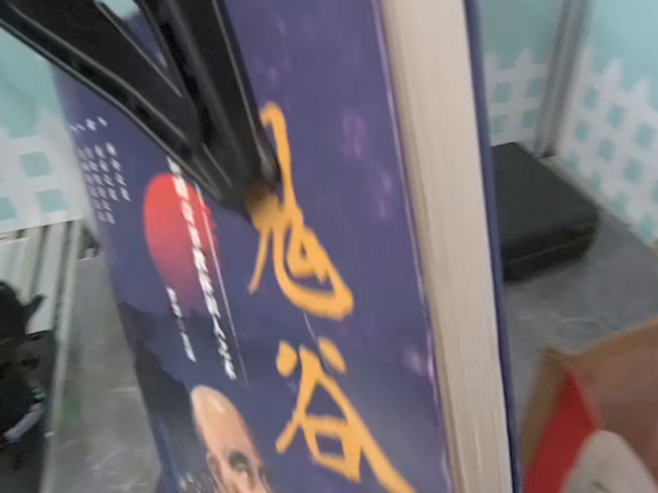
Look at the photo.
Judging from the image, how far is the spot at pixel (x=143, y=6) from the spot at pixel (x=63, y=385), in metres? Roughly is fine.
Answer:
roughly 0.54 metres
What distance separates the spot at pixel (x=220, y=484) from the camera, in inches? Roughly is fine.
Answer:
The depth is 7 inches.
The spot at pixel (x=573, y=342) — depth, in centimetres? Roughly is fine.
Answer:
It's roughly 56 centimetres from the lens.
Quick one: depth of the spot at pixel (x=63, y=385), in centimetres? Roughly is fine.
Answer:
Looks like 56 centimetres.
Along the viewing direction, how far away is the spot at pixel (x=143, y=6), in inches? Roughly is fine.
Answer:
The depth is 4 inches.
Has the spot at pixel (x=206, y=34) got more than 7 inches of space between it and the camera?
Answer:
nope
